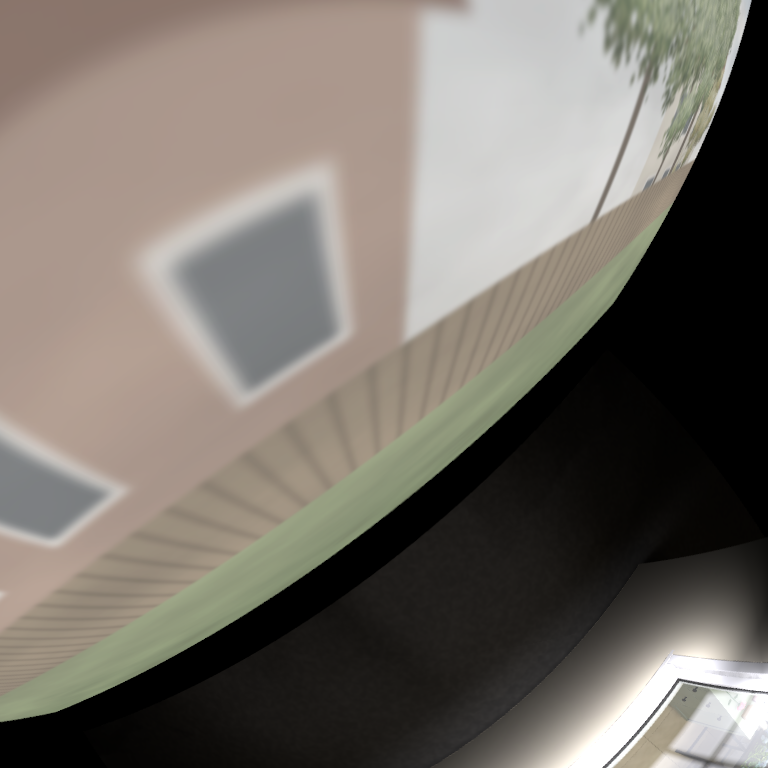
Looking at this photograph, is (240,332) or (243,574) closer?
(240,332)

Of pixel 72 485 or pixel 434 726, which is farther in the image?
pixel 434 726

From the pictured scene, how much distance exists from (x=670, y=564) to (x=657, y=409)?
147.4cm

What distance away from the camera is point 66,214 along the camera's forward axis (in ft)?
0.468

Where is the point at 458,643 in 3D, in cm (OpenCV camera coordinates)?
(45.5, 158.6, 169.2)

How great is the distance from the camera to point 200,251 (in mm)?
245

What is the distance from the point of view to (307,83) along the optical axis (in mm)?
190

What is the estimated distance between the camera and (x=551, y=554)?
194.4 centimetres

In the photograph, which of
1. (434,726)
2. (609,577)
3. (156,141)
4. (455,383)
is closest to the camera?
(156,141)

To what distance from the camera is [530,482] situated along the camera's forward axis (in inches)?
86.65

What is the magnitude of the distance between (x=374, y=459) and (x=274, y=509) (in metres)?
0.347

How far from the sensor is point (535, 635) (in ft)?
5.501

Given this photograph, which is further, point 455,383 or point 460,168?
point 455,383

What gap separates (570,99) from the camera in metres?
0.368

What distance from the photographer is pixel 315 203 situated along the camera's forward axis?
11.30 inches

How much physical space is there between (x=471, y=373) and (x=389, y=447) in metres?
0.338

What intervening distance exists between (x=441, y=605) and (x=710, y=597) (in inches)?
61.43

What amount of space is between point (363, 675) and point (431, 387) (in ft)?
6.263

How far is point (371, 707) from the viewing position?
147.9 centimetres

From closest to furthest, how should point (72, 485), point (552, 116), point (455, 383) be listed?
point (72, 485) < point (552, 116) < point (455, 383)

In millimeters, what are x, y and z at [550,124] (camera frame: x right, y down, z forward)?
(258, -402, 393)

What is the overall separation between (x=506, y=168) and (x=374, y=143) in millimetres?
254

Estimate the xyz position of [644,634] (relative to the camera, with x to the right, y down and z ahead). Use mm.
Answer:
(1400, 1346, 1154)
